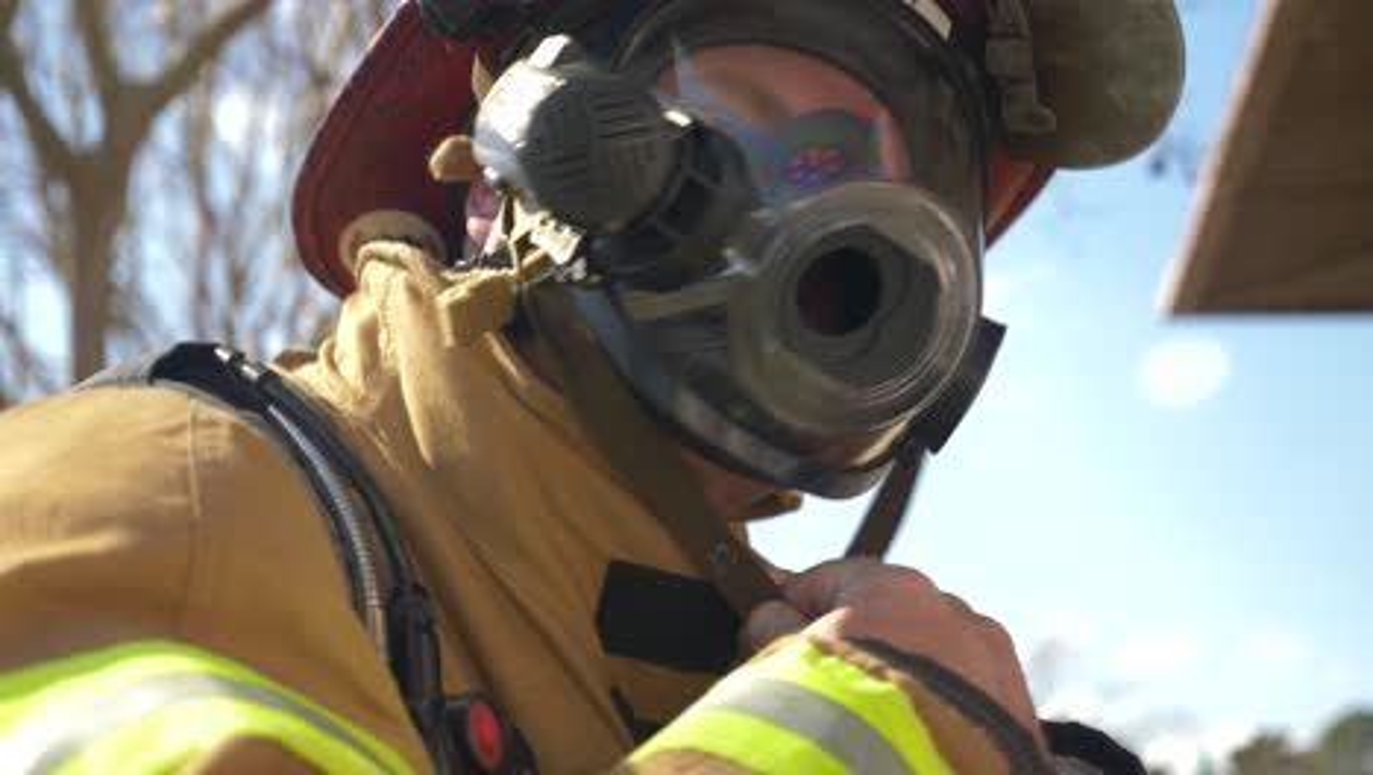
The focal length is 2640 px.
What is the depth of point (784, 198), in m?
1.12
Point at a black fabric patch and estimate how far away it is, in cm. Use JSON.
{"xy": [664, 620], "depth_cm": 109.3}
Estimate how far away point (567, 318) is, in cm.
113.0
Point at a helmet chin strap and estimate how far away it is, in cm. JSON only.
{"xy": [641, 450], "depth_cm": 110.9}
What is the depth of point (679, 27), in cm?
116.8
